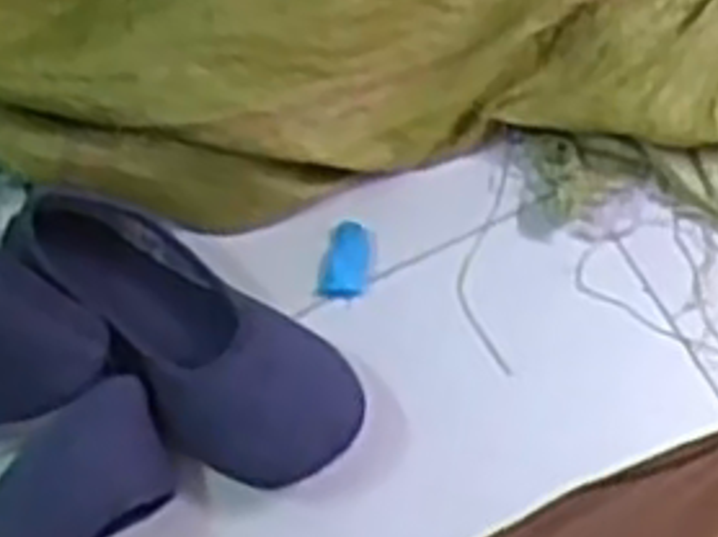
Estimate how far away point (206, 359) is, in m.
0.83
